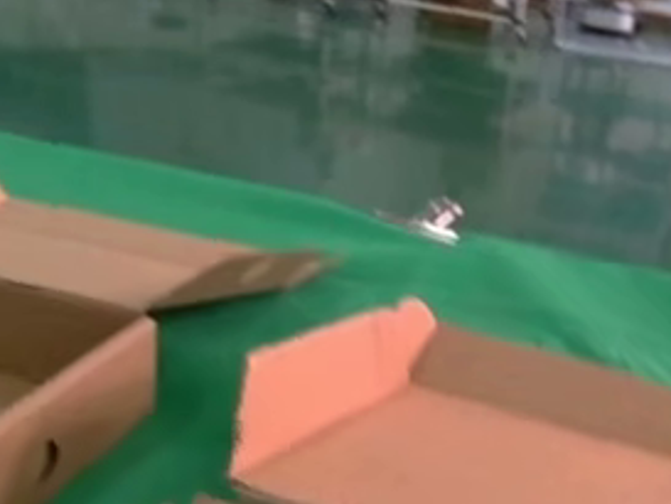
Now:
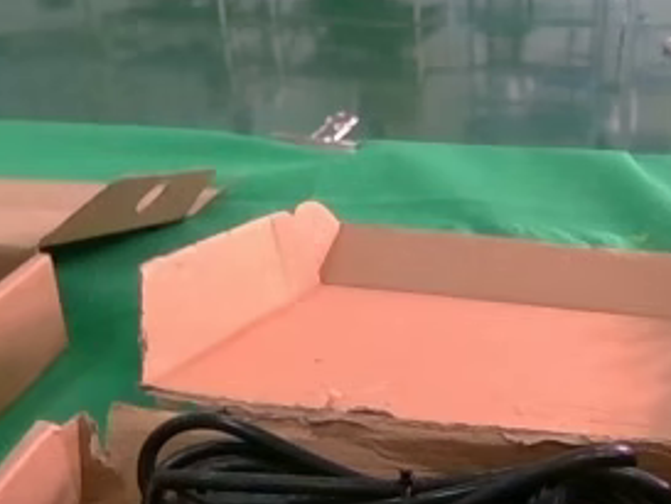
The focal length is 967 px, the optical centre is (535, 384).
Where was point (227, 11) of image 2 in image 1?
[330, 56]
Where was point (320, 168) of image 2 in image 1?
[420, 256]
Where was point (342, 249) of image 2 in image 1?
[436, 350]
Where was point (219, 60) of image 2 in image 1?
[314, 101]
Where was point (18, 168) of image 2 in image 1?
[126, 208]
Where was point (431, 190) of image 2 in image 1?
[528, 298]
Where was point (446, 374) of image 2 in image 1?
out of view
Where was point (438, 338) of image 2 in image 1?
[525, 466]
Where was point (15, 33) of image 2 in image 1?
[128, 47]
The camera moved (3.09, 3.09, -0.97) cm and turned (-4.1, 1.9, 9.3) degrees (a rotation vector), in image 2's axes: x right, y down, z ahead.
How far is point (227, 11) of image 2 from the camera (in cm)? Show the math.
Same point in image 1: (330, 56)
Lens distortion: small
Corrected for the turn = (330, 56) rotated by (4.1, -1.9, -9.3) degrees = (232, 16)
Disparity in x = 232 - 227 = 5 px, too small to triangulate
Depth: about 377.1 cm
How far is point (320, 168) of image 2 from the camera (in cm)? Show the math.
Same point in image 1: (420, 256)
Lens distortion: small
Corrected for the turn = (420, 256) rotated by (4.1, -1.9, -9.3) degrees = (361, 208)
Disparity in x = 361 - 320 = 41 px
Pixels from centre = 361 - 535 = -174 px
Depth = (focal length * move right - pixels from centre * move ahead) / disparity = (967 * 3.09 - (-174) * (-0.97)) / 41 = (2988.03 - 168.78) / 41 = 2819.25 / 41 = 68.8 cm
